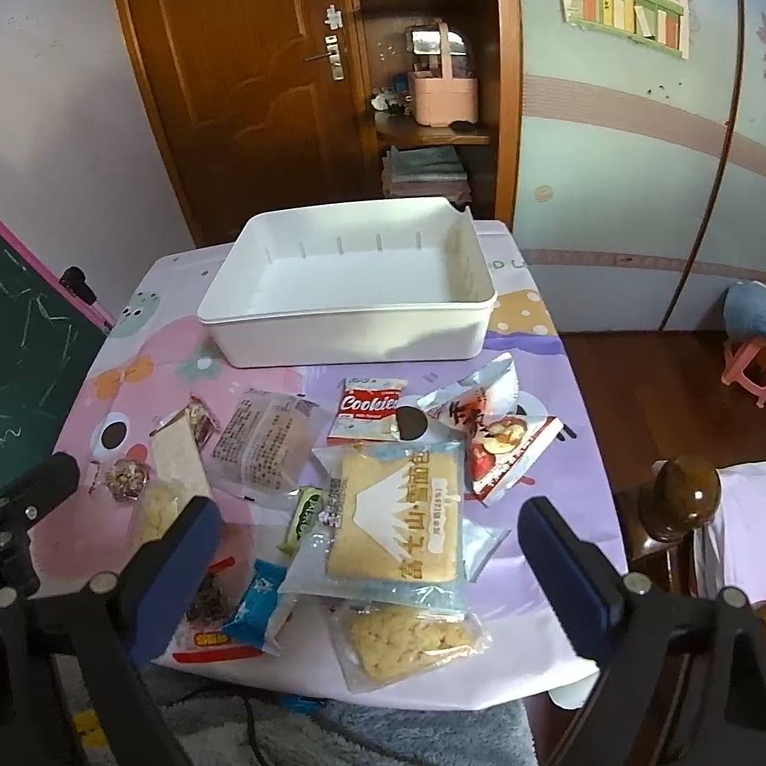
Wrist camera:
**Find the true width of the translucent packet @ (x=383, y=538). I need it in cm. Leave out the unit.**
11.0

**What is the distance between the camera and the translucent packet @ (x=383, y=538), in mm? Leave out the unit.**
270

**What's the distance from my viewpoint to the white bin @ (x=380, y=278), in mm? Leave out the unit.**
534

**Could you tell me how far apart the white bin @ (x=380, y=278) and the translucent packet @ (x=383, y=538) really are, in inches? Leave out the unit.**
14.6

